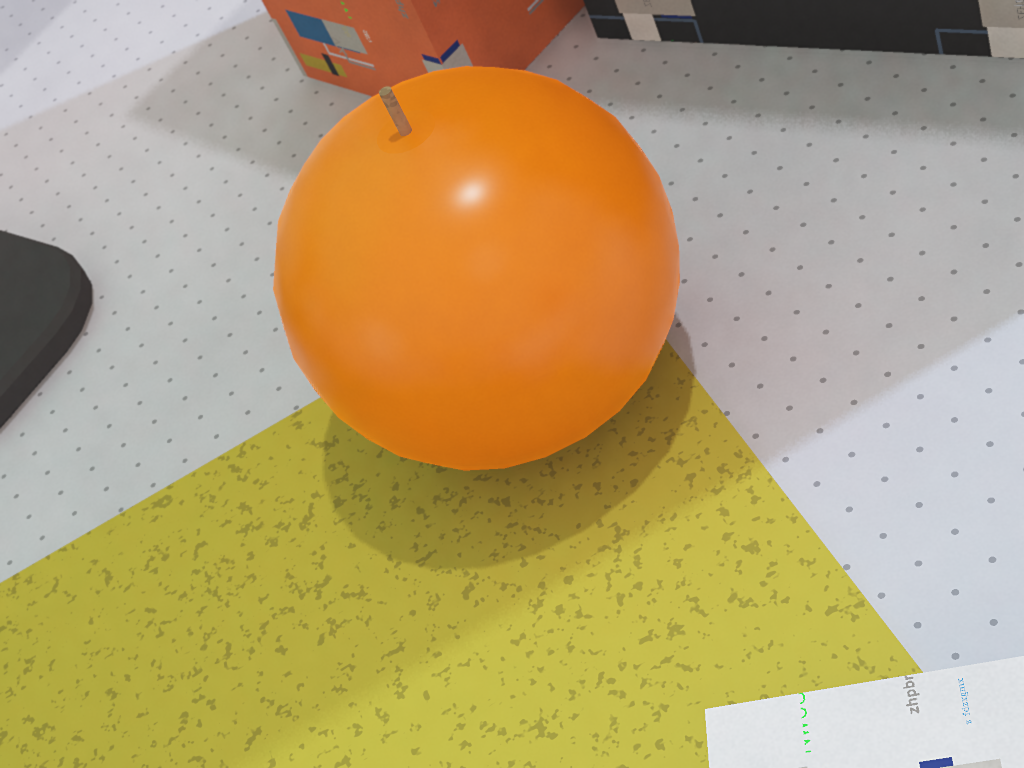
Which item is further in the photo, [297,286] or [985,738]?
[297,286]

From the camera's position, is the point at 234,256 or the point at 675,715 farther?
the point at 234,256

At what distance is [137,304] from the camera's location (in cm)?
43.4

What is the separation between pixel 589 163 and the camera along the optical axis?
0.305 meters

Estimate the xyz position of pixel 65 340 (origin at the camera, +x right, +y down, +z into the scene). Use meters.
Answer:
(-0.117, -0.011, 0.427)

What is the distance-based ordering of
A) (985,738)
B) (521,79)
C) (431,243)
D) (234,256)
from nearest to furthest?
(985,738), (431,243), (521,79), (234,256)

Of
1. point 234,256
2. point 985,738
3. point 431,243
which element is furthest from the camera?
point 234,256

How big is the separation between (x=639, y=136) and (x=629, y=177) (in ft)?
0.325

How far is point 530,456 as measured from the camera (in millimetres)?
325

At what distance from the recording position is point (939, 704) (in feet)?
0.833

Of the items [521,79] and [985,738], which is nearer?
[985,738]

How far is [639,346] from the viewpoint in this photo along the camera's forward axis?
315 mm

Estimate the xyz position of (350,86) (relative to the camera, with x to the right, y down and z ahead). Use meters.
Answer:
(-0.046, -0.084, 0.461)

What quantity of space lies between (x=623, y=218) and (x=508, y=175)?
2.4 centimetres

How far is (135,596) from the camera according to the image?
36.3cm

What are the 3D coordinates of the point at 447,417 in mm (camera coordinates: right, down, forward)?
(-12, 6, 307)

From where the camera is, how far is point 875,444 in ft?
1.056

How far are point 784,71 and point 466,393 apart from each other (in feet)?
0.490

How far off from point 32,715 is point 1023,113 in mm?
256

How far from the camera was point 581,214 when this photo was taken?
0.300 m

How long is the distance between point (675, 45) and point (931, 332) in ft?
0.417

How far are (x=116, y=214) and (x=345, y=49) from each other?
3.23 inches

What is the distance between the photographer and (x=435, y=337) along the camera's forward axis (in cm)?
29.8
